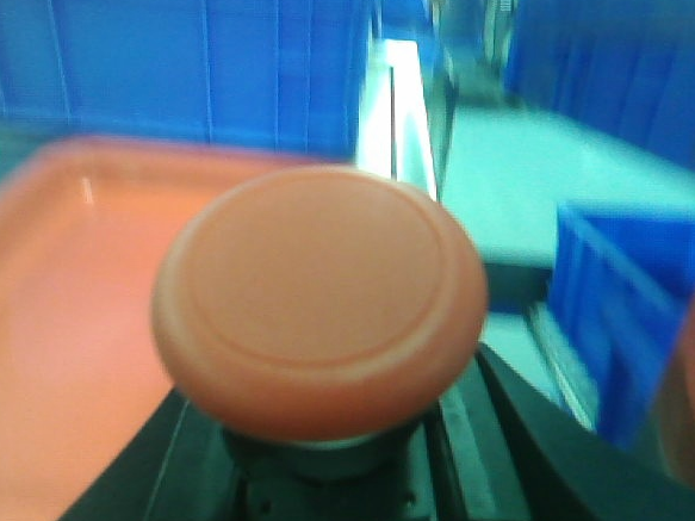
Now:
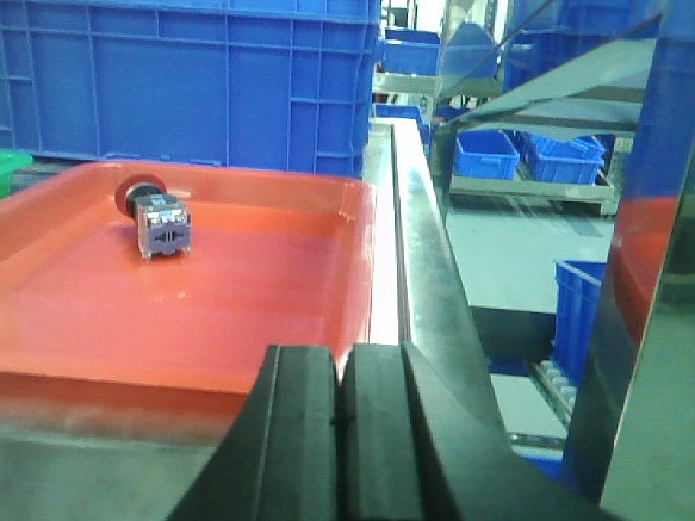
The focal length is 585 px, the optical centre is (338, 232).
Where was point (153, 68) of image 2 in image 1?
[122, 29]
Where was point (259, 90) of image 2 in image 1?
[242, 54]
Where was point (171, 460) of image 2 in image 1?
out of view
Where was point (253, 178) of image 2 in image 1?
[237, 166]
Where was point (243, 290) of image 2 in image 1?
hidden
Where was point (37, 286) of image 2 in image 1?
[4, 331]
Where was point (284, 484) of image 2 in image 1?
on the gripper
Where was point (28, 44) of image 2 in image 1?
out of view
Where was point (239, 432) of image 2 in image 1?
on the gripper
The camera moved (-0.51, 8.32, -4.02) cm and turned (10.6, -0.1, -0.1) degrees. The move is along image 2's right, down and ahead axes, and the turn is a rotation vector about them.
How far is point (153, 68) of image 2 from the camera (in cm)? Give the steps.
In image 1: (122, 29)
Lens distortion: small
Corrected for the turn = (122, 29) rotated by (-10.6, 0.1, 0.1) degrees = (133, 144)
Parallax in y = 144 - 68 = 76 px
Pixels from centre = 144 - 232 = -88 px
Depth = (focal length * move down - pixels from centre * move ahead) / parallax = (585 * 8.32 - (-88) * (-4.02)) / 76 = (4867.2 - 353.76) / 76 = 4513.44 / 76 = 59.4 cm
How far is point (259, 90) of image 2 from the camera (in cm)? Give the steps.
In image 1: (242, 54)
Lens distortion: small
Corrected for the turn = (242, 54) rotated by (-10.6, 0.1, 0.1) degrees = (247, 167)
Parallax in y = 167 - 90 = 77 px
Pixels from centre = 167 - 232 = -65 px
Depth = (focal length * move down - pixels from centre * move ahead) / parallax = (585 * 8.32 - (-65) * (-4.02)) / 77 = (4867.2 - 261.3) / 77 = 4605.9 / 77 = 59.8 cm
